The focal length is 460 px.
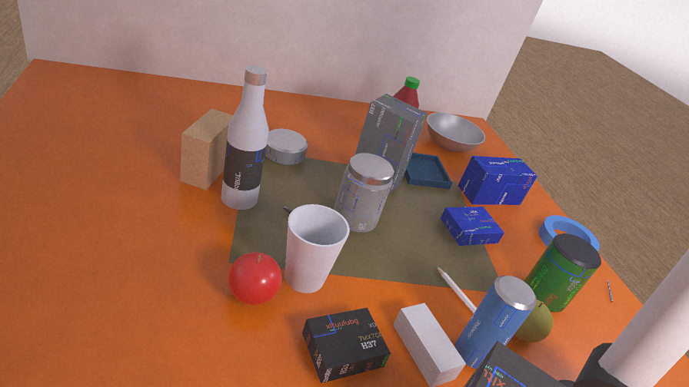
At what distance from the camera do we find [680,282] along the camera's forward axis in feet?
1.382

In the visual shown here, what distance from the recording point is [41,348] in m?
0.492

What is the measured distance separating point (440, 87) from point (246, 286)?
0.842 metres

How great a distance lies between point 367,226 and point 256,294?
25.2 centimetres

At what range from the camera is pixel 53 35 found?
0.947 metres

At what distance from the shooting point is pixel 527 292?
0.550 m

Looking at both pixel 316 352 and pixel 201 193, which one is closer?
pixel 316 352

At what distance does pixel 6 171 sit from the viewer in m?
0.688

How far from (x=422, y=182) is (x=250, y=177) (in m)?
0.376

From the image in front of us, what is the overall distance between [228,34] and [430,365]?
810 mm

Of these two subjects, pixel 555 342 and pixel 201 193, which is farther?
pixel 201 193

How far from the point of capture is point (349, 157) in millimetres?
957

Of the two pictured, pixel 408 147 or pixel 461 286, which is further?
pixel 408 147

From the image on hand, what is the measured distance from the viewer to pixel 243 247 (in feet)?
2.231

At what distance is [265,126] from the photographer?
67.8cm

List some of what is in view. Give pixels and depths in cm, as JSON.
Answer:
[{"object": "box", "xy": [204, 149], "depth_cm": 71.7}, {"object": "cup", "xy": [308, 256], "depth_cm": 58.4}, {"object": "pencil", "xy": [457, 290], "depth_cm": 70.4}, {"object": "can", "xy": [563, 270], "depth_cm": 68.1}]

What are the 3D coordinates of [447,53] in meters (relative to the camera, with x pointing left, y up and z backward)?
(-0.258, 0.353, -1.149)

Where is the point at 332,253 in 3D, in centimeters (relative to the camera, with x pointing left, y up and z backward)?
(1.5, -7.8, -59.0)
